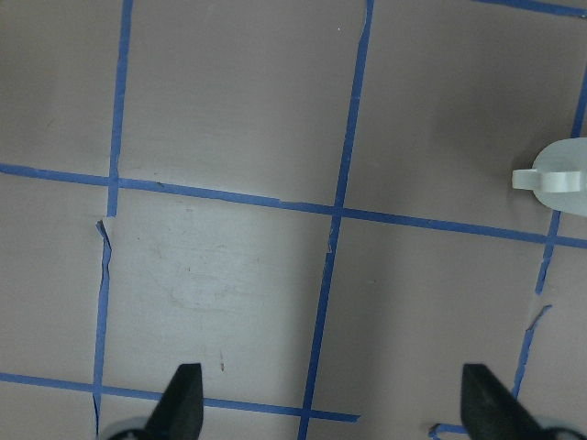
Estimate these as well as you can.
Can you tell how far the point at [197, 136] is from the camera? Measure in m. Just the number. 0.445
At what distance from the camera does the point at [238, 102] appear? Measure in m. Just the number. 0.441
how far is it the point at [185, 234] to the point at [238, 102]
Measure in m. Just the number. 0.151
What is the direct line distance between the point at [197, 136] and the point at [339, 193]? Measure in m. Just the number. 0.162
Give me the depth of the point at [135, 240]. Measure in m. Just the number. 0.460
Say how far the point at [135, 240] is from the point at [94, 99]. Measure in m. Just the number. 0.152
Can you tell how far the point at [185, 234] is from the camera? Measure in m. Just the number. 0.460
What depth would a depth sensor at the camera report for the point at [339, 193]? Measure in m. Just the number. 0.458
